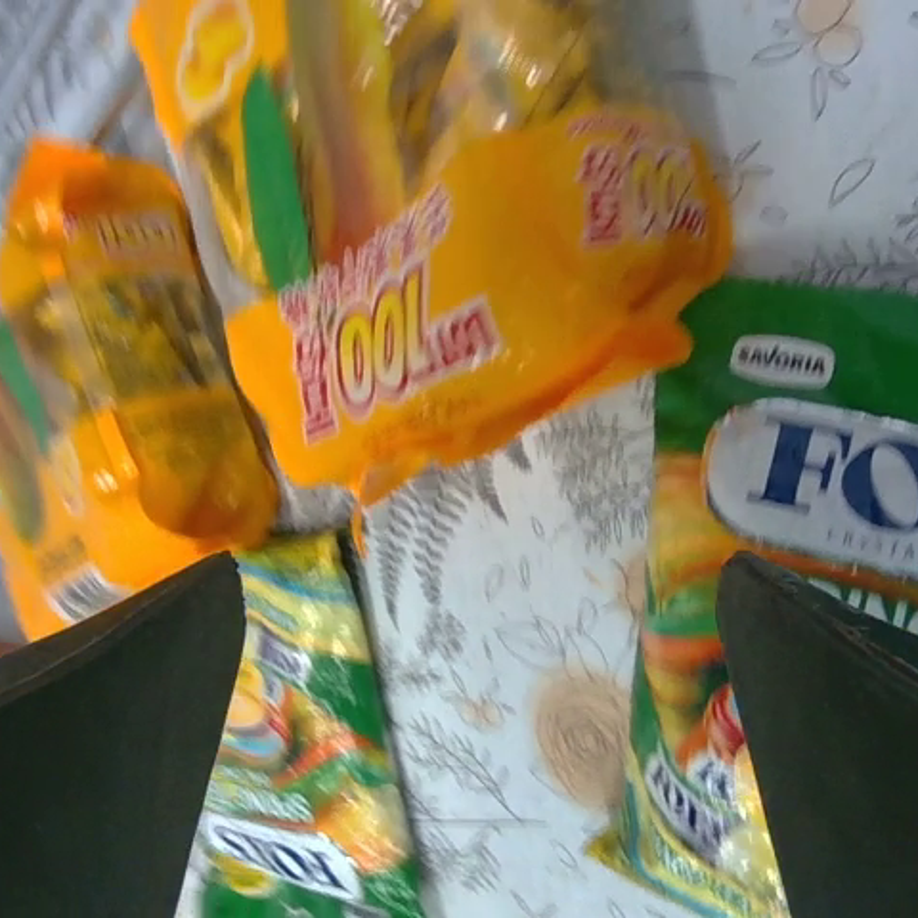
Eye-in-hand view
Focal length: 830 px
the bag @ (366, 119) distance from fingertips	10 cm
